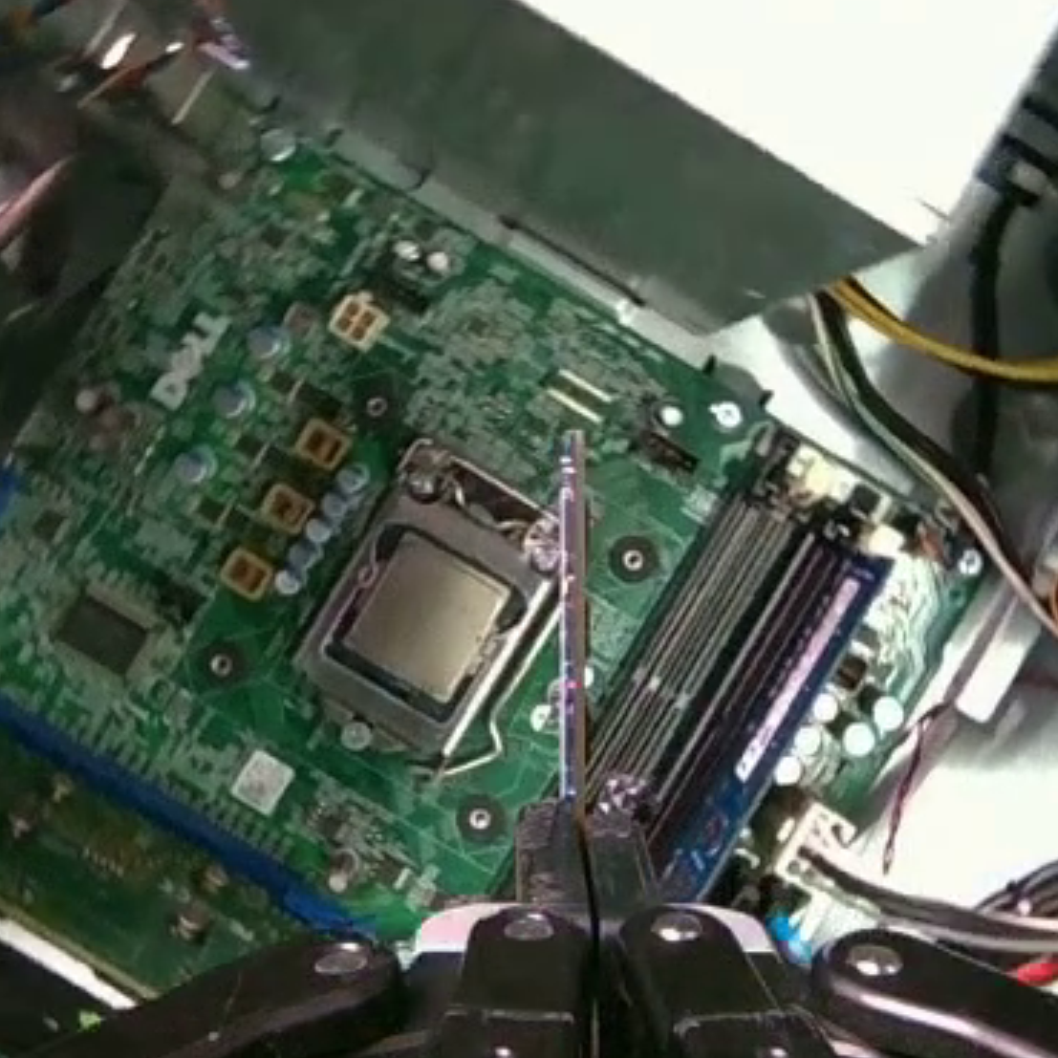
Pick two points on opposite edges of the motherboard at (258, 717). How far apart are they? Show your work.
Physical size ≈ 18.0 cm
Edge pixels: (106, 975), (527, 264)
Size in pixels = √((527 − 106)² + (975 − 264)²) = 826 px
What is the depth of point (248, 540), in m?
0.283
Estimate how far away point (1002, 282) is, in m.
0.302
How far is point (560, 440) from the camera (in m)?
0.285
